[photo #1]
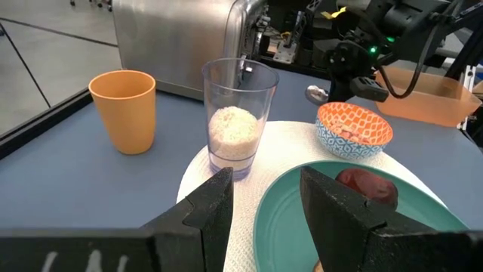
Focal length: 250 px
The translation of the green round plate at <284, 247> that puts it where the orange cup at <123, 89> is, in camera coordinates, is 21.6 cm left, 18.8 cm up and 8.7 cm forward.
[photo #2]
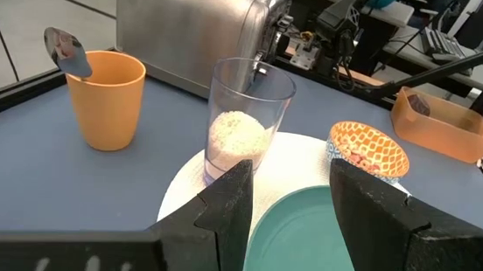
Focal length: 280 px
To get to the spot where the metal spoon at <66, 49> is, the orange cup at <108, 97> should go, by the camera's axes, 0.9 cm left, 3.6 cm up and 5.2 cm back.
